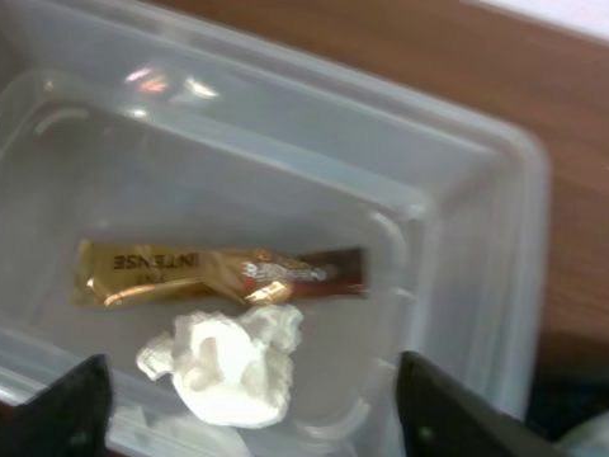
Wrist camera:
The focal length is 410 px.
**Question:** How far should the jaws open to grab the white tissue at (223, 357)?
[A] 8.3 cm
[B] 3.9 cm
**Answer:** A

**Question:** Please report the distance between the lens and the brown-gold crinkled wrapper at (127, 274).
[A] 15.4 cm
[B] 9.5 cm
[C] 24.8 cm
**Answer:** C

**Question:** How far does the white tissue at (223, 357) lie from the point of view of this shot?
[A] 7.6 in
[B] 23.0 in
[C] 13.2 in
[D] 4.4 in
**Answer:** A

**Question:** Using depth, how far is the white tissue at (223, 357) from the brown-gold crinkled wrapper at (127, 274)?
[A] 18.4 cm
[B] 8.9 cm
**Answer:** B

